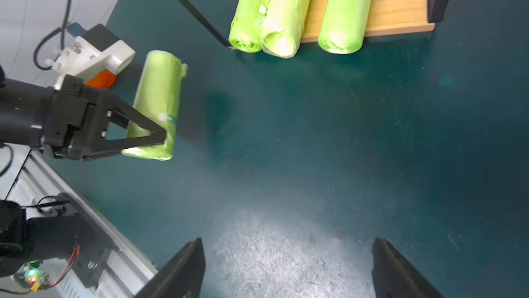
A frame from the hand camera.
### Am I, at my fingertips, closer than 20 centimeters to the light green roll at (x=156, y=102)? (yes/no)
No.

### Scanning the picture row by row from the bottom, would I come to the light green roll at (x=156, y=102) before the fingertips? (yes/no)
No.

